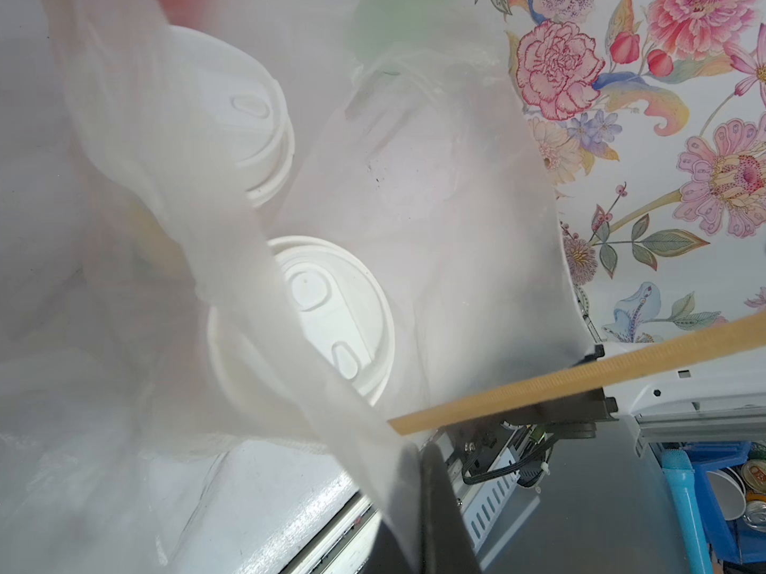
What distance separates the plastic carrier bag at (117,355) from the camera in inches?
9.9 inches
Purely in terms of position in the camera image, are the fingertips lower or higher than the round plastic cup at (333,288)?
lower
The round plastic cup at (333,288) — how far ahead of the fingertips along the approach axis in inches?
2.7 inches
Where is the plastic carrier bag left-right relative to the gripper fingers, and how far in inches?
8.4 inches to the left
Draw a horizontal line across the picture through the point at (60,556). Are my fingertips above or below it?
above
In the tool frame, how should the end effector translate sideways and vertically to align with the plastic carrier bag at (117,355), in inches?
8.4 inches to the left / 3.1 inches down
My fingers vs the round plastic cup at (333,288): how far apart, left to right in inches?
1.5 inches to the left
